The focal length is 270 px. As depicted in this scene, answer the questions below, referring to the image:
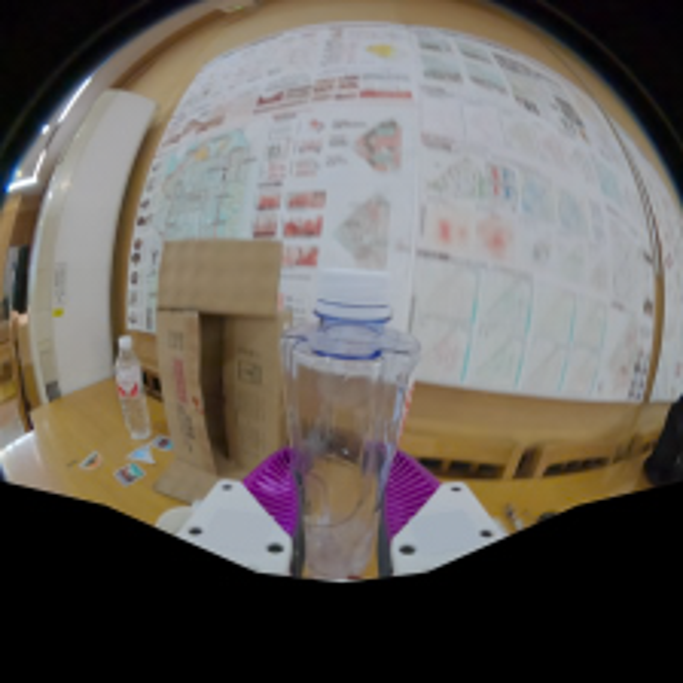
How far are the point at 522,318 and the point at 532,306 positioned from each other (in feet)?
0.108

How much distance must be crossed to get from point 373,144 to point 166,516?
69.7cm

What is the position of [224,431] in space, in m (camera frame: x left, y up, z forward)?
(0.230, -0.178, 0.464)

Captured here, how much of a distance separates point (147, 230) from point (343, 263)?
25.21 inches

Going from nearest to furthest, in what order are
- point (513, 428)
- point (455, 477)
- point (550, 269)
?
point (550, 269) → point (513, 428) → point (455, 477)

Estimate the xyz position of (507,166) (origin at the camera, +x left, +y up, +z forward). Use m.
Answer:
(-0.345, 0.363, 0.377)

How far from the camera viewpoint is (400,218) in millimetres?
451

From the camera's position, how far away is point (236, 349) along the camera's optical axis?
39.8 cm

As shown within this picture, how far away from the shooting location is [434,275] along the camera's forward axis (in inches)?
17.98

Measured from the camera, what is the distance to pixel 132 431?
42.4 cm

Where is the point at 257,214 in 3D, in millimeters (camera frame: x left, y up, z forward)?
(183, 273, 516)

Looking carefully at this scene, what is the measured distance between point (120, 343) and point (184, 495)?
0.318 m

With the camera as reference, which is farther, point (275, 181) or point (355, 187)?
point (275, 181)

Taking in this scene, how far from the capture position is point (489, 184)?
0.398 meters

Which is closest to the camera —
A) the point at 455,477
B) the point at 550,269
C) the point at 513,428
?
the point at 550,269

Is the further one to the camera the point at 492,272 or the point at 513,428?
the point at 513,428

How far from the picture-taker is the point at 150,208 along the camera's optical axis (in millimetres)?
588

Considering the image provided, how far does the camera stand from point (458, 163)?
0.405 meters

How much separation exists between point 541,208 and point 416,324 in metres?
0.379

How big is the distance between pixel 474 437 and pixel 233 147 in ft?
2.932

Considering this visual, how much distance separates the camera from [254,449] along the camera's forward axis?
0.423 meters

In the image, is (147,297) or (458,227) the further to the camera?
(147,297)

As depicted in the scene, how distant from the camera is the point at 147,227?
0.599m
